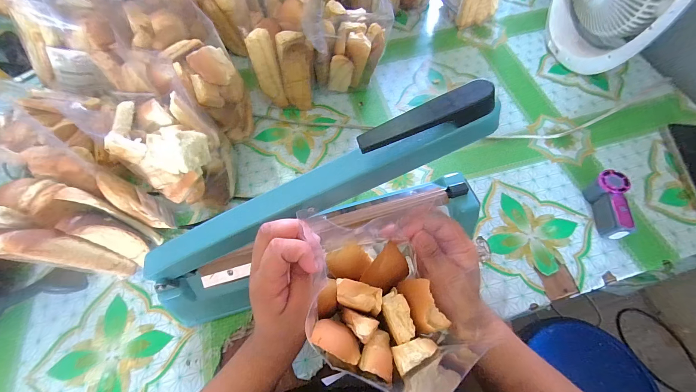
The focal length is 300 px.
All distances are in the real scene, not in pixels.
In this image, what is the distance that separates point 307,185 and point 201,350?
10.60 inches

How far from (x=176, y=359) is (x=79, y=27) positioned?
0.476 metres

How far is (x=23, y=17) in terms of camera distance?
412mm

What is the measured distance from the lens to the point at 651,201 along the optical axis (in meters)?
0.461

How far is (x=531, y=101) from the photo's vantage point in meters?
0.559

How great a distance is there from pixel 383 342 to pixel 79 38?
22.38 inches

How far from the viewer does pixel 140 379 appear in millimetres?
363

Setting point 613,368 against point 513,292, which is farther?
point 613,368

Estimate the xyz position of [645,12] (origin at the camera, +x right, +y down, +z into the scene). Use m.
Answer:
(0.440, -0.272, 0.446)

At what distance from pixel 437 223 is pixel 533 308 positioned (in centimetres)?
24.2

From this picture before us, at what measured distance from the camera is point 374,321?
248 mm

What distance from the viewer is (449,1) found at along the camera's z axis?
0.637 metres

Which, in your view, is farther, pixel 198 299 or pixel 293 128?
pixel 293 128

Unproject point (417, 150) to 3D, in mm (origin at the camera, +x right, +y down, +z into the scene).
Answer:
(61, -40, 264)

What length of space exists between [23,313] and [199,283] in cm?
27.9

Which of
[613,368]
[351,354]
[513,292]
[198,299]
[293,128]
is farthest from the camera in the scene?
[613,368]

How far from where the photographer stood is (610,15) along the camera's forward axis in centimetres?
48.9

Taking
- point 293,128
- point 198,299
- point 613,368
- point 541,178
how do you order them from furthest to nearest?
point 613,368 → point 293,128 → point 541,178 → point 198,299

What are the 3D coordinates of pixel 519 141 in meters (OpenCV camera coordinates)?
(0.294, -0.093, 0.514)

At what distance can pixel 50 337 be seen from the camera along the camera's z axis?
391 millimetres

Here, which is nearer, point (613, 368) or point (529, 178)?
point (529, 178)

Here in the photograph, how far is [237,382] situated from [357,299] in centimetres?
11.9

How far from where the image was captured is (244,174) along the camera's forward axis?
0.506 m
